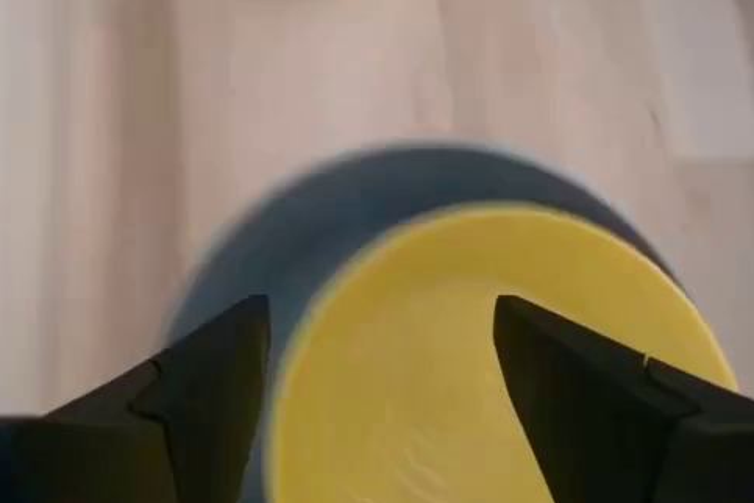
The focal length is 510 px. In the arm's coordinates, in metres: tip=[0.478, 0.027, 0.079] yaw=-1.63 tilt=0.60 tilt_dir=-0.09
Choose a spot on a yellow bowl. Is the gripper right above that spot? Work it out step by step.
Yellow bowl: pixel (395, 433)
Spot straight below the gripper: (378, 328)
Offset right in the image ≈ 0.006 m
Offset up in the image ≈ -0.027 m
Image right, in the arm's axes = (cos(yaw), sin(yaw)) = (cos(-1.63), sin(-1.63)) = (-0.059, -0.998)
Image up, in the arm's axes = (-sin(yaw), cos(yaw)) = (0.998, -0.059)
Move = offset right × image right + offset up × image up = 0.006 × (-0.059, -0.998) + (-0.027) × (0.998, -0.059) = (-0.027, -0.004) m
New position = tip + move = (0.478, 0.027) + (-0.027, -0.004) = (0.451, 0.023) m
Distance to move = √((-0.027)² + (-0.004)²) = 0.027 m
Lined up (within 0.02 m)? 0.027 ≥ 0.02, so no
